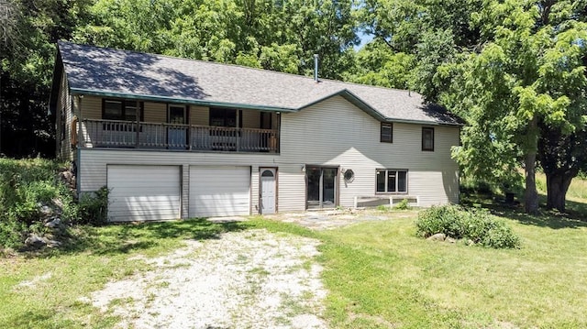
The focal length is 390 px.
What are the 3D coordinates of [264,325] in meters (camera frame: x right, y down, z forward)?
(-0.42, 2.33, 5.55)

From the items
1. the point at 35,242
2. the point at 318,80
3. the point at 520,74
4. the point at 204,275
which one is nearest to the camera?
the point at 204,275

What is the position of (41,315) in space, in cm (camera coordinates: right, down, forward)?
(-371, 223, 569)

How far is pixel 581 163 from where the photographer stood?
20406 mm

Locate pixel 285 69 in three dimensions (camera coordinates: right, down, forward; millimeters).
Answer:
(-589, -7212, 29156)

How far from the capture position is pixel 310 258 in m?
9.11

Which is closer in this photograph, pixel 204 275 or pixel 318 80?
pixel 204 275

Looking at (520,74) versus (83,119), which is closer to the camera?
(83,119)

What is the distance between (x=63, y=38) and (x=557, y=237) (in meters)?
27.5

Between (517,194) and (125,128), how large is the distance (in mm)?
28204

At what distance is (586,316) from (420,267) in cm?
304

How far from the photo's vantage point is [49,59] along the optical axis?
21891 mm

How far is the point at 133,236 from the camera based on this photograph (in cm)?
1134

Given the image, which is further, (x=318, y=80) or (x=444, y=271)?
(x=318, y=80)

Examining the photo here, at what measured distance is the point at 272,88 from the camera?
18.8 m

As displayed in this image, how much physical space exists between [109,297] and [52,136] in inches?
883

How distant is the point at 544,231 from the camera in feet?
46.7

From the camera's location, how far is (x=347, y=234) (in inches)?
484

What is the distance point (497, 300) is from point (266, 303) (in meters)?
3.94

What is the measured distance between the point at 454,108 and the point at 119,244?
62.9 feet

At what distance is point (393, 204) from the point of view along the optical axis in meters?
19.9

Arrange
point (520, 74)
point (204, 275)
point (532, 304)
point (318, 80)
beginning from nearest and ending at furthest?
1. point (532, 304)
2. point (204, 275)
3. point (520, 74)
4. point (318, 80)

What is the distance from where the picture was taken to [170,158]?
14.9m
